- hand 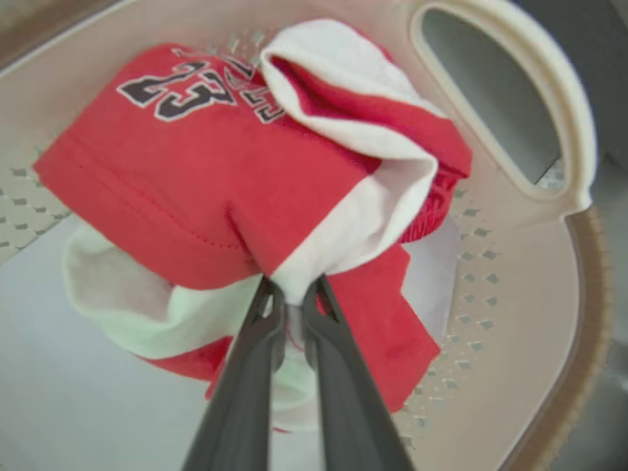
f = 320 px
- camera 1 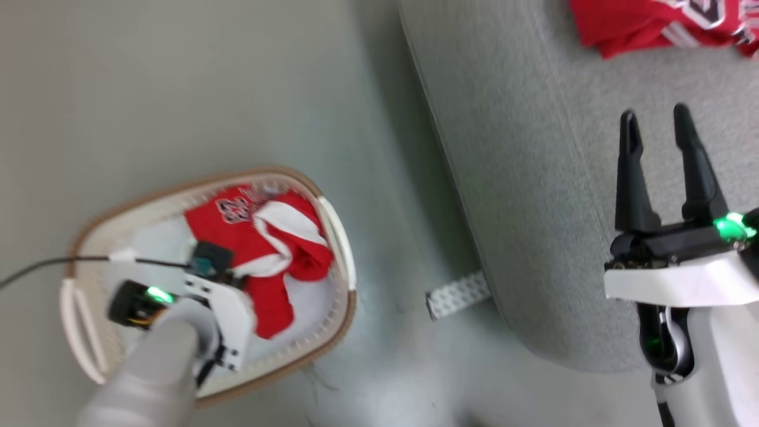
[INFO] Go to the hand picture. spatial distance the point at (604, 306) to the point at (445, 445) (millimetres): 85
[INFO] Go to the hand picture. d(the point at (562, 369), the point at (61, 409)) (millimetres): 238
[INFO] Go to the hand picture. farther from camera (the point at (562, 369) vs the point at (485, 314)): point at (485, 314)
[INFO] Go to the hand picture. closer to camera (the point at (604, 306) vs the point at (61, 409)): point at (604, 306)
